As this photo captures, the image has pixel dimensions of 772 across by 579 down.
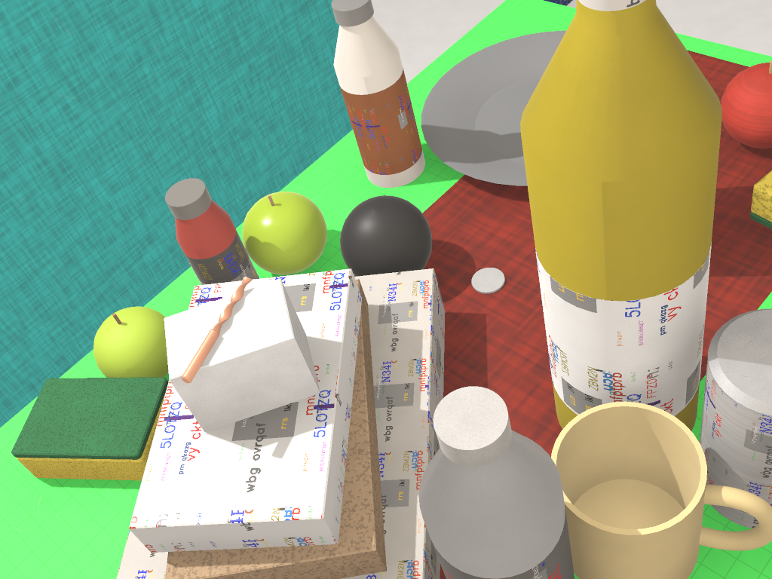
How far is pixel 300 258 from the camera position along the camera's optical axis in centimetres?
67.3

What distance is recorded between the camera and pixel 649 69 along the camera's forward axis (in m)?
0.348

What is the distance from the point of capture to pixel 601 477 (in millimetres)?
518

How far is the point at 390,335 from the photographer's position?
1.892ft

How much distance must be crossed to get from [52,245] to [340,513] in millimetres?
648

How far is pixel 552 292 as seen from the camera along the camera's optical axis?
44.8cm

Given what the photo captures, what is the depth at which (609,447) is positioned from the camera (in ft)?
1.623

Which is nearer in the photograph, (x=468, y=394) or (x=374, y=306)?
(x=468, y=394)

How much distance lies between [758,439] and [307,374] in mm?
231

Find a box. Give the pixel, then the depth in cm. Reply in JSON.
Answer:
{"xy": [241, 356], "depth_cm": 44.7}

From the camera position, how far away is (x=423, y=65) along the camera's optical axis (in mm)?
2386

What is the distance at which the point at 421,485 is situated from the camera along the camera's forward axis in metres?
0.392

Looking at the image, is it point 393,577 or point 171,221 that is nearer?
point 393,577

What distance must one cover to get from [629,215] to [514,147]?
380 millimetres

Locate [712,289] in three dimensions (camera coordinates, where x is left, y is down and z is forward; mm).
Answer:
(-228, 0, 605)

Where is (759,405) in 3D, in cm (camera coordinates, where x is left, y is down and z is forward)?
(-17.5, 5.5, 40.6)

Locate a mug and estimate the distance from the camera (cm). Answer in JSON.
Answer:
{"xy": [641, 490], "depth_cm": 51.4}

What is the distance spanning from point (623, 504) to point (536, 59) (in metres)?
0.457
